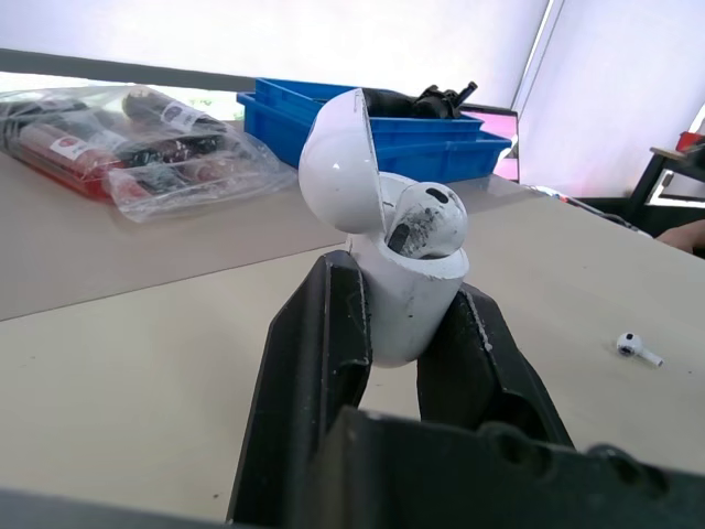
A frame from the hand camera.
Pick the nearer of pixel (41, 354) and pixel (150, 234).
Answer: pixel (41, 354)
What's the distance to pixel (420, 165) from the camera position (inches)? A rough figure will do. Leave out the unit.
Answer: 21
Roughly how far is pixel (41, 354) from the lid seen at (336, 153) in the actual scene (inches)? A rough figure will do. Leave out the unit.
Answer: 8
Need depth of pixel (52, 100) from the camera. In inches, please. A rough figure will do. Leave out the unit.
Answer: 16
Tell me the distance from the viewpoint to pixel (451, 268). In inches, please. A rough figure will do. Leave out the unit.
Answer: 3
